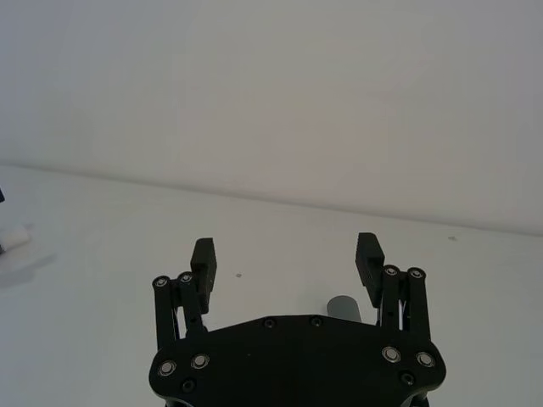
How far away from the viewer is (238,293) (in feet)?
1.025

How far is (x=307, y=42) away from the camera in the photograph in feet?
1.130

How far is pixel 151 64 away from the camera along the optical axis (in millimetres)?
394

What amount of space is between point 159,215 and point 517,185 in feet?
1.379

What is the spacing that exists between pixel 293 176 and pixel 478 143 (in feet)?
0.694

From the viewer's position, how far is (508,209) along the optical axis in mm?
391

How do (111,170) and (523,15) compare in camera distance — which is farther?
(111,170)

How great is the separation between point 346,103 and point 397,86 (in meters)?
0.055

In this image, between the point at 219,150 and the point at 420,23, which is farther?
the point at 219,150

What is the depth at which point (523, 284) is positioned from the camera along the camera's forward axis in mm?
339

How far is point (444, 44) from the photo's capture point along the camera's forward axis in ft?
1.054

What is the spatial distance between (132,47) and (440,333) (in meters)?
0.440

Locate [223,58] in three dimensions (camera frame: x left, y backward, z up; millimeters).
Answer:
(56, -372, 162)

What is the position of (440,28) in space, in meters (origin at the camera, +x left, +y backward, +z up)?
(-0.160, -0.315, 0.167)

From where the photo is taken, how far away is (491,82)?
329 millimetres

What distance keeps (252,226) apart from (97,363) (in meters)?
0.208

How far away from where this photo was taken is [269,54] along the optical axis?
14.15 inches

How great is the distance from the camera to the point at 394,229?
407 mm

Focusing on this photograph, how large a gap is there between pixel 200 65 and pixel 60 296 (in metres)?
0.279

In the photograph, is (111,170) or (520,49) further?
(111,170)

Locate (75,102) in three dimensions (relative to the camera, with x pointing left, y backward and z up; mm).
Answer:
(263, -440, 135)
